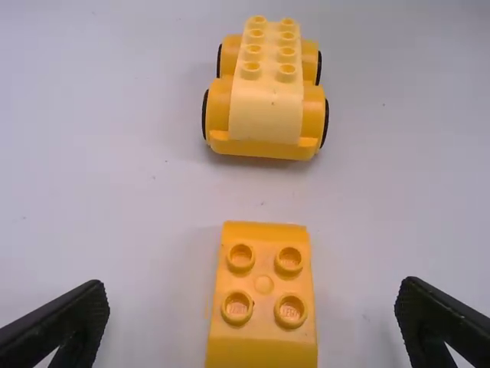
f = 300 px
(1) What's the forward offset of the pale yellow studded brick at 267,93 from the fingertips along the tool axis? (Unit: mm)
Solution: 66 mm along the approach axis.
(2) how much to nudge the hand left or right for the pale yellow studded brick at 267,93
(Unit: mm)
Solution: About 7 mm to the right.
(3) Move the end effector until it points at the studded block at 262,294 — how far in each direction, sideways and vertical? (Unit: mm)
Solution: 3 mm to the right and 2 mm up should do it.
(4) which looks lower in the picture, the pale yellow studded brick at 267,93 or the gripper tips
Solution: The gripper tips are lower in the picture.
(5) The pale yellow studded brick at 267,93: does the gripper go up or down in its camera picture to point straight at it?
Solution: Go up.
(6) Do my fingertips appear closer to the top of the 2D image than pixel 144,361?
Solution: Yes.
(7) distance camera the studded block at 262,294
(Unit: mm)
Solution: Depth: 92 mm.
